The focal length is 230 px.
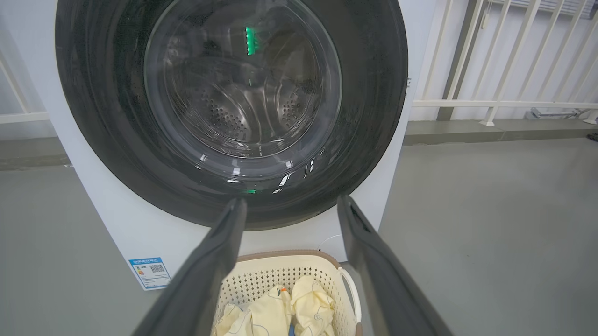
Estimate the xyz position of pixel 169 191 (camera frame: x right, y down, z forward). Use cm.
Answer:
(-20.9, 4.5, 37.0)

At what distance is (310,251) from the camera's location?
19.36 inches

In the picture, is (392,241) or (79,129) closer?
(79,129)

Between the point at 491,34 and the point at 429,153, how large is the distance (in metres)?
0.79

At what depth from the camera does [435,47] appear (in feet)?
4.08

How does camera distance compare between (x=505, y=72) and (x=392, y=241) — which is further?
(x=505, y=72)

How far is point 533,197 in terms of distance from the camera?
0.90m

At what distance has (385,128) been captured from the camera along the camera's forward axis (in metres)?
0.37

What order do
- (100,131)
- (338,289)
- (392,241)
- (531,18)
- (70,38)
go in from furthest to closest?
(531,18)
(392,241)
(338,289)
(100,131)
(70,38)

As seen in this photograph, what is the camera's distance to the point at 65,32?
24.9 cm

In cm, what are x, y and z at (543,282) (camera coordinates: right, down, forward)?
(64.9, 31.5, 56.7)

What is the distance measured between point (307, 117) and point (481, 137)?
1506 millimetres

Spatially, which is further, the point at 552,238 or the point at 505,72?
the point at 505,72

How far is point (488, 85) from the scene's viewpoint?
139.3cm

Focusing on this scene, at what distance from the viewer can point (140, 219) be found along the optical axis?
41.8 cm

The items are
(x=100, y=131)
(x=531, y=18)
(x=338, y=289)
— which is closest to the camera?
(x=100, y=131)

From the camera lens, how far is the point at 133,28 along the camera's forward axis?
27.7 centimetres

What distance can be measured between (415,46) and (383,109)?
120mm

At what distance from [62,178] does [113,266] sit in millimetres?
707

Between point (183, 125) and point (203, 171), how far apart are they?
0.275 ft

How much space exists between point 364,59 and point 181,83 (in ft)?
0.91

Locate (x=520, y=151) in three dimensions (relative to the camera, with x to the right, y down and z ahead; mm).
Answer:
(1297, -73, 1293)

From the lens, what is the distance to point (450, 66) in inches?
53.32
